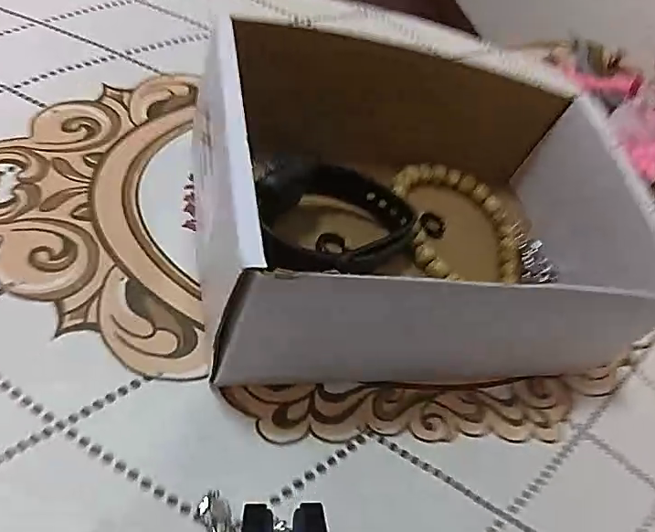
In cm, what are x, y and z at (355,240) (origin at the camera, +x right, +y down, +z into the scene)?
(1.2, -1.1, 24.2)

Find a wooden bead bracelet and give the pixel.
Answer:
(466,209)

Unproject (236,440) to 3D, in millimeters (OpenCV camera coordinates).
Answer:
(-30, 57, 176)

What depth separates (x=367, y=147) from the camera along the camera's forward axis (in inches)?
10.43

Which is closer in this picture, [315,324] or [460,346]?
[315,324]

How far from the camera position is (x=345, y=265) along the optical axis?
8.29 inches

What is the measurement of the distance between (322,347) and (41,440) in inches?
3.71

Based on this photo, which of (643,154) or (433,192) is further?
(643,154)

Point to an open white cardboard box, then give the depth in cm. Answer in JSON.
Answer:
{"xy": [438, 324], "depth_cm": 16.8}

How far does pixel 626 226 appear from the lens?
0.228 metres

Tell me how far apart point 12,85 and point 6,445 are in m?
0.186

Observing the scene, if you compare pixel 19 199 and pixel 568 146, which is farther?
pixel 568 146

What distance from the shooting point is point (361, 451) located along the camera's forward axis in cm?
18.9

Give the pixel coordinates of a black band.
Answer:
[338, 209]

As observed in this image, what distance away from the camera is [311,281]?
0.445 feet

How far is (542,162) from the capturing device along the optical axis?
0.920ft

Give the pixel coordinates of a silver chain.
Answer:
(224, 529)

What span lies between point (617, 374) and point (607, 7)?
3.136 feet

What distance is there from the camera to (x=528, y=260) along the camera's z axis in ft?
0.867

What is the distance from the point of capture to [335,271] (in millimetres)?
209
